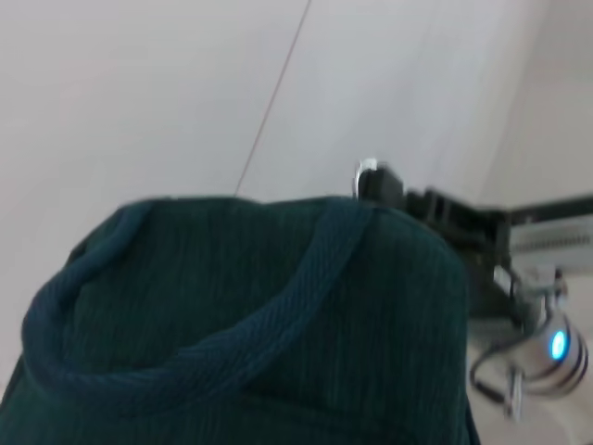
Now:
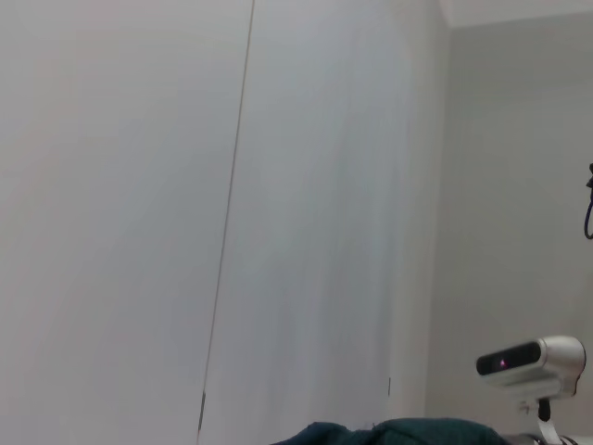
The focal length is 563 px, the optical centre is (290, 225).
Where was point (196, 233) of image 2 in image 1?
[236, 109]
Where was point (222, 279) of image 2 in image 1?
[250, 167]
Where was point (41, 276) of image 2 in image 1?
[70, 90]
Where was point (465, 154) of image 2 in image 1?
[528, 133]
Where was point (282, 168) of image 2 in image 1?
[339, 76]
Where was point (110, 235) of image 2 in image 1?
[149, 75]
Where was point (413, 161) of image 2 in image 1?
[473, 123]
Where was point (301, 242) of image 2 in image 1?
[338, 161]
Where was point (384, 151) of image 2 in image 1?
[448, 101]
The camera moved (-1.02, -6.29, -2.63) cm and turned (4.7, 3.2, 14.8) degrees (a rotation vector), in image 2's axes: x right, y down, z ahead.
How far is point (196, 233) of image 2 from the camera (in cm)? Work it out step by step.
Same point in image 1: (236, 109)
Lens distortion: small
Without the rotation = (236, 109) rotated by (-4.7, -3.2, -14.8) degrees = (183, 177)
Shift in y = 177 - 233 = -56 px
Pixels from centre = 177 - 225 = -48 px
Depth = (focal length * move down - pixels from centre * move ahead) / shift = (563 * (-6.29) - (-48) * (-2.63)) / (-56) = (-3541.27 - 126.24) / (-56) = -3667.51 / (-56) = 65.5 cm
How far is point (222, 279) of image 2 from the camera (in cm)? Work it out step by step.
Same point in image 1: (250, 167)
Lens distortion: small
Without the rotation = (250, 167) rotated by (-4.7, -3.2, -14.8) degrees = (211, 229)
Shift in y = 229 - 279 = -50 px
Pixels from centre = 229 - 225 = 4 px
Depth = (focal length * move down - pixels from centre * move ahead) / shift = (563 * (-6.29) - 4 * (-2.63)) / (-50) = (-3541.27 - (-10.52)) / (-50) = -3530.75 / (-50) = 70.6 cm
